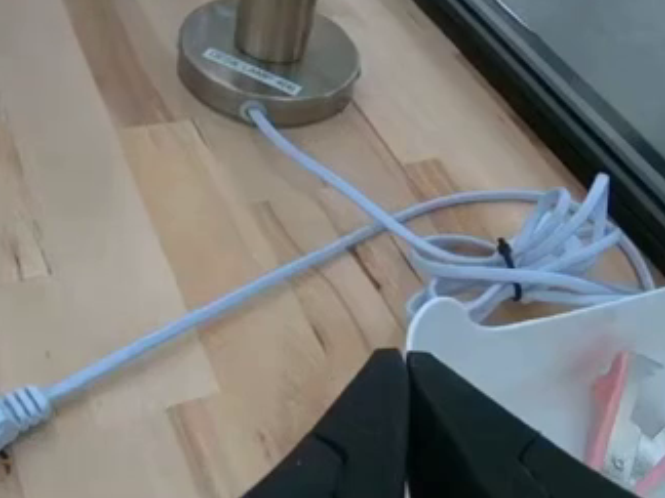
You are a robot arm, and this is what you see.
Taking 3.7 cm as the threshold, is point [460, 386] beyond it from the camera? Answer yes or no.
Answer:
yes
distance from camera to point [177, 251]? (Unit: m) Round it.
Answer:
0.28 m
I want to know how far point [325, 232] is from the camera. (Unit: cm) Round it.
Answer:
30 cm
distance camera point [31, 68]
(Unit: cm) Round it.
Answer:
34 cm
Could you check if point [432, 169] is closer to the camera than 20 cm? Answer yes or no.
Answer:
no
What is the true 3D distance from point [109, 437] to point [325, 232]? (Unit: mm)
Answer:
129 mm
